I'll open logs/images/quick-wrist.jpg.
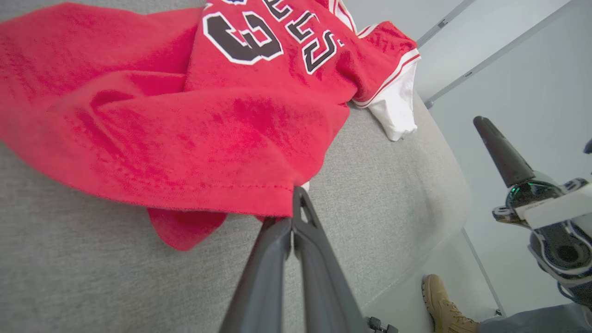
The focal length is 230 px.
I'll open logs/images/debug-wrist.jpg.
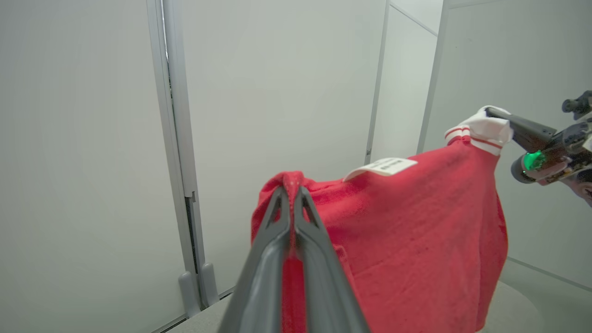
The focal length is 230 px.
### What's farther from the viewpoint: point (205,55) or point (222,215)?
point (222,215)

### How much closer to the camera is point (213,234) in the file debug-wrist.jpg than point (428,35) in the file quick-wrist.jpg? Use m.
0.394 metres

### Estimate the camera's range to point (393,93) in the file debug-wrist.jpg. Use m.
1.275 metres

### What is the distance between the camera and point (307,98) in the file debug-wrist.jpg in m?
0.854 metres

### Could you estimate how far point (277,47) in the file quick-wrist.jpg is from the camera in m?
0.187 metres

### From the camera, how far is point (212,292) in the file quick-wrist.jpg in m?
0.125 metres

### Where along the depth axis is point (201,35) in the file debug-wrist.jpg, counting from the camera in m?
0.549 metres

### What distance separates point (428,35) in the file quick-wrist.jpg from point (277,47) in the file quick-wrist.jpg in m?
1.300 metres

